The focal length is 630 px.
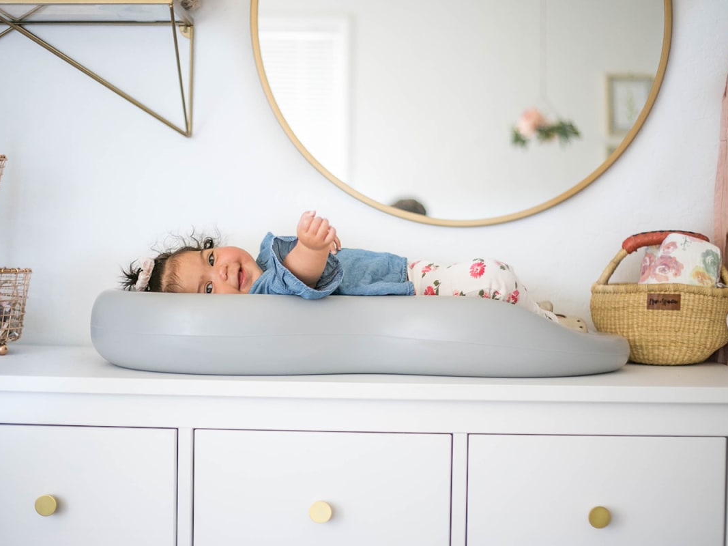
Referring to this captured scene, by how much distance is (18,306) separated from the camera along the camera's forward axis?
56.8 inches

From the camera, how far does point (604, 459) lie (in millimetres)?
1121

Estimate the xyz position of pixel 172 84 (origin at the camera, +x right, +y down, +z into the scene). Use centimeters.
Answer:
(-51, -50, 166)

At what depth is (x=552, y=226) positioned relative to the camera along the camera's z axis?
5.49 ft

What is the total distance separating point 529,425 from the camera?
111 cm

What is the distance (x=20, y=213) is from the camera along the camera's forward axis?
1667mm

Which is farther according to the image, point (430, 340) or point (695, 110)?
point (695, 110)

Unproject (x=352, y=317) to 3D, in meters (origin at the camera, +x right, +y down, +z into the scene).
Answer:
(-0.02, 0.08, 1.17)

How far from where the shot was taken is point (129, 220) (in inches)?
65.8

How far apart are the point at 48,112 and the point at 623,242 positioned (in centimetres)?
152

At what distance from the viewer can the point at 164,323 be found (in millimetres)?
1143

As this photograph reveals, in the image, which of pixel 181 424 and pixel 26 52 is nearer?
pixel 181 424

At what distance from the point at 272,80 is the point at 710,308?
117 centimetres

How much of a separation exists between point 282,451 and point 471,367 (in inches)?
14.7

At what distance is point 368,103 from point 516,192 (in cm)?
45

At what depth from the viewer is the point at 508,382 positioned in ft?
3.71

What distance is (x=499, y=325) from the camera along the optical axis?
3.81ft

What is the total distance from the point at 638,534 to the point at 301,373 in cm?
66

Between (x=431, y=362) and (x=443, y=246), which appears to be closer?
(x=431, y=362)

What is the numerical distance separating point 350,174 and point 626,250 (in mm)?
705

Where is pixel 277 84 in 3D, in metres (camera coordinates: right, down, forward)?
(-0.23, -0.49, 1.64)
